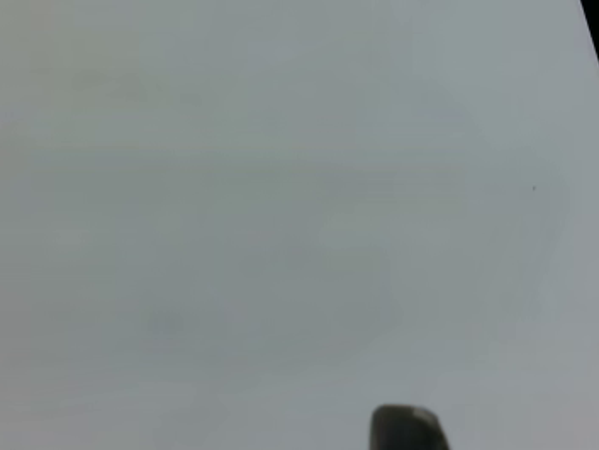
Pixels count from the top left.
depth of the spot at pixel <555, 19> relative to the spot at pixel <150, 136>, how much more
Roughly is fine.
0.08 m

How far away does the spot at pixel <587, 398> sit from the point where this was shot? Roughly is fine.
0.52 m

Who's farther from the camera here, the spot at pixel <43, 438> or the spot at pixel <554, 55>?
the spot at pixel <554, 55>

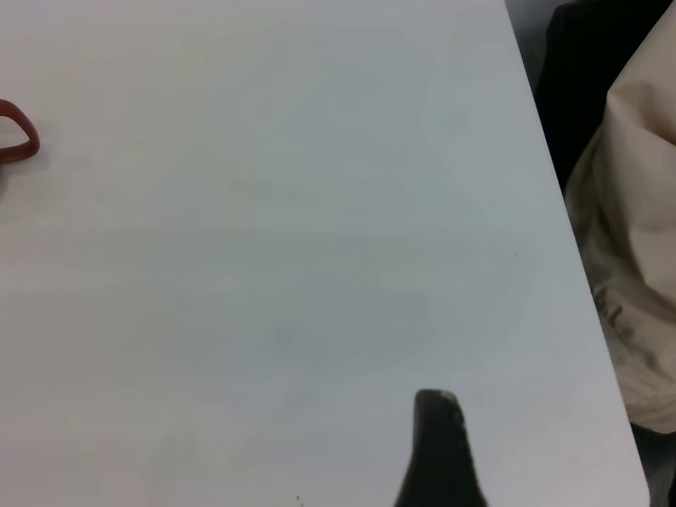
How far away does the spot at pixel <613, 248> sit from the point where this was shot? Roughly is fine.
0.71 m

Who's farther from the camera here, the spot at pixel <40, 296> or the spot at pixel <72, 107>?
the spot at pixel <72, 107>

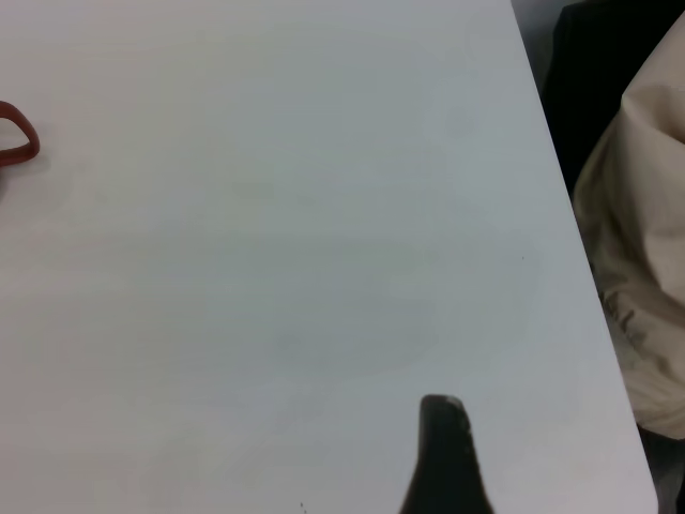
How far away does the spot at pixel <202, 246> sit from the point where this was shot? Roughly is fine.
0.53 m

Who's farther from the camera here, the spot at pixel <263, 42> or the spot at pixel <597, 322>?
the spot at pixel <263, 42>

